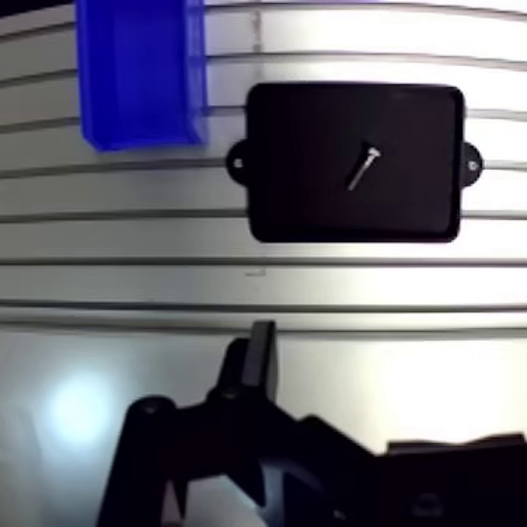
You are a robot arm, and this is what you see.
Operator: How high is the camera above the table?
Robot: Approximately 0.510 meters.
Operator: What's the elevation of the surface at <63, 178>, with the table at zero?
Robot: Approximately 0.000 meters.
